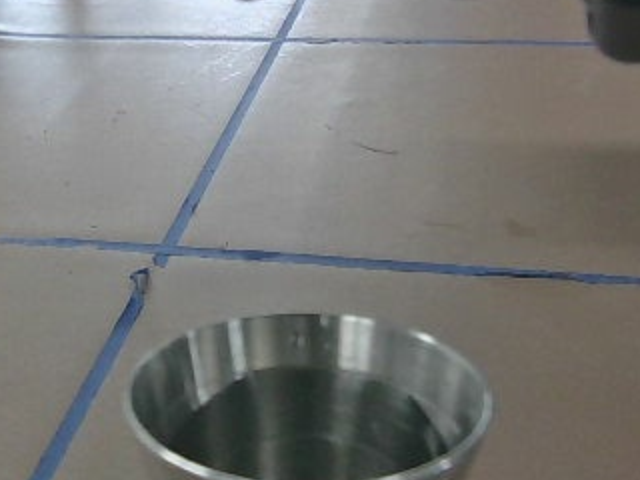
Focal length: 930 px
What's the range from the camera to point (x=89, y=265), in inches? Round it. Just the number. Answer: 23
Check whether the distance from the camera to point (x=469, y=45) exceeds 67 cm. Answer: yep
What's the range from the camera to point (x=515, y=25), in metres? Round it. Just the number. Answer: 0.94
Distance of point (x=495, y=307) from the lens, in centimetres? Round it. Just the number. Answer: 53
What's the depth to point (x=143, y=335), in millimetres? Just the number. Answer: 514
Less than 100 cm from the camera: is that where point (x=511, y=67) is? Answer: yep
